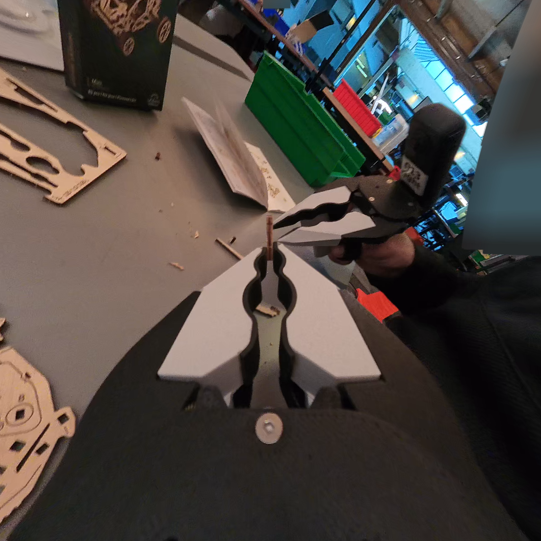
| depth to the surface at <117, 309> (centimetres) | 14.6 |
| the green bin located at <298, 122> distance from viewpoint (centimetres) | 48.5 |
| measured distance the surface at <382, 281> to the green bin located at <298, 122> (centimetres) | 37.9 |
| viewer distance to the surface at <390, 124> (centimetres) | 157.3 |
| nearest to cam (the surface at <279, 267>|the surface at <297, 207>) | surface at <279, 267> |
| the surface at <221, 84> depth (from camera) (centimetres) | 50.7 |
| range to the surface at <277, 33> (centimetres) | 249.6 |
